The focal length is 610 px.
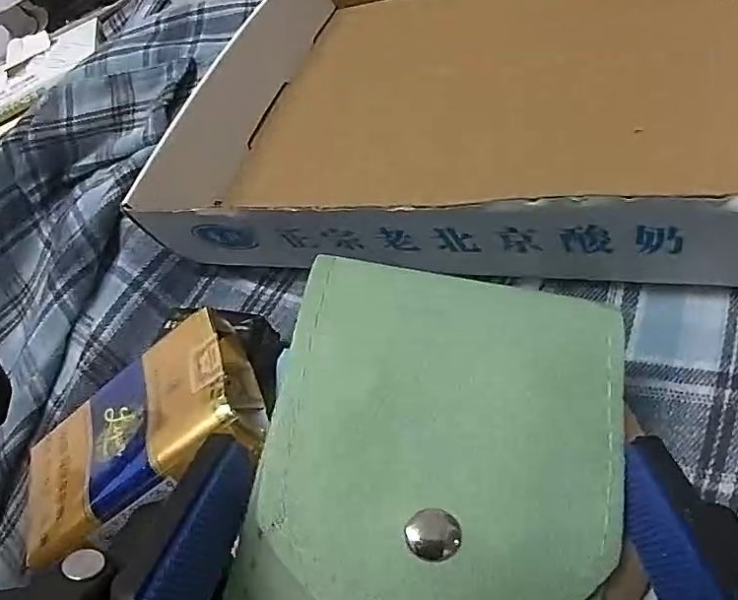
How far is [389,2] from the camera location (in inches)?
11.96

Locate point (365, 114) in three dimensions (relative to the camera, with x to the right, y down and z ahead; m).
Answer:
(-0.003, -0.081, 0.257)

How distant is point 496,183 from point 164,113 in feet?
0.671

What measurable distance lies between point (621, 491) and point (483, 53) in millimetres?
201

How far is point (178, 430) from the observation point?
14.7cm

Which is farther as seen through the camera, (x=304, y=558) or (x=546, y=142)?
(x=546, y=142)

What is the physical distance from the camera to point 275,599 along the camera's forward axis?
0.098 m

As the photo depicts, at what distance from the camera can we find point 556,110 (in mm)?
207

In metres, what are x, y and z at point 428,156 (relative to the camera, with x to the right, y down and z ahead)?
(0.022, -0.055, 0.225)

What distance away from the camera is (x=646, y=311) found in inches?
6.05

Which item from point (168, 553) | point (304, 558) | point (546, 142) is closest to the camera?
point (168, 553)

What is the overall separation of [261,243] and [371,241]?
0.157ft

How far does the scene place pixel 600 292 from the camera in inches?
6.43

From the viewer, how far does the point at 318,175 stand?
24.8cm

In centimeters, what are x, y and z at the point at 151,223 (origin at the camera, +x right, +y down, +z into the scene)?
(-8.7, -3.0, 22.8)

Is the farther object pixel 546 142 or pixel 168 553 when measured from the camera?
pixel 546 142

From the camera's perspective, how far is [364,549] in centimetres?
10.1

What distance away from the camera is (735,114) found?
0.556 ft

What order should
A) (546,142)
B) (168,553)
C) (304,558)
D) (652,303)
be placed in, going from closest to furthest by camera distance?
(168,553) → (304,558) → (652,303) → (546,142)

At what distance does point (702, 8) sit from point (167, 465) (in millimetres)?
255

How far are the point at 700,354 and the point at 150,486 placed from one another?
14.6 cm

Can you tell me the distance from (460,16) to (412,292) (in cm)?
19.8

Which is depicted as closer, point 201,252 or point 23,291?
point 201,252
